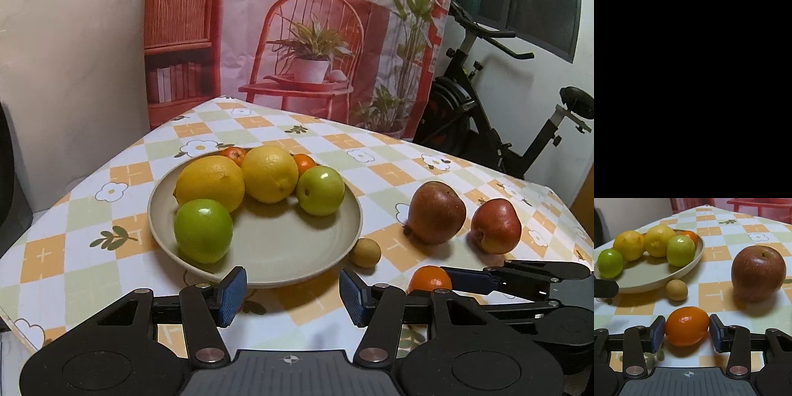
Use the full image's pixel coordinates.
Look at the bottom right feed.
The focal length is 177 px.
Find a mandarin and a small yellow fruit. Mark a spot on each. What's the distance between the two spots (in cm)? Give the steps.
Mandarin: pixel (687, 326), depth ≈ 12.9 cm
Small yellow fruit: pixel (677, 290), depth ≈ 20.6 cm
Offset across the image ≈ 2.5 cm
Depth offset = 20.6 - 12.9 = 7.7 cm
Total distance = √(offset across the image² + depth offset²) = √(2.5² + 7.7²) = 8.1 cm
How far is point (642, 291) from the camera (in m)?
0.221
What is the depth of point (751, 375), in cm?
5.6
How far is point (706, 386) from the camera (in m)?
0.051
